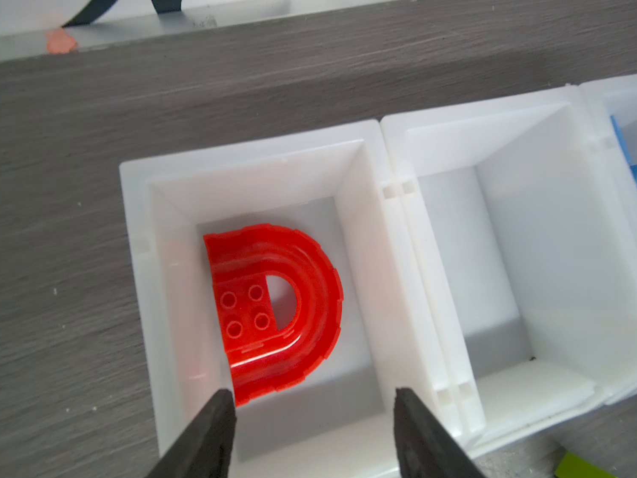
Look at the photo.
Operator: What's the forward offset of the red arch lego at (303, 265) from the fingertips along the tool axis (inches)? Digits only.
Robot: 4
